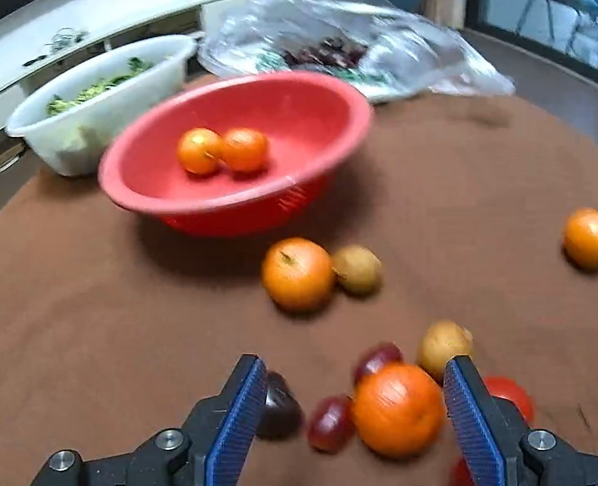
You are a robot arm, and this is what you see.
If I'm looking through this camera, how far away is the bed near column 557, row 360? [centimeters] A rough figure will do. I can't see the bed here.
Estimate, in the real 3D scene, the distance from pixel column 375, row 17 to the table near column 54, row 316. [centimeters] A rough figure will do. 43 centimeters.
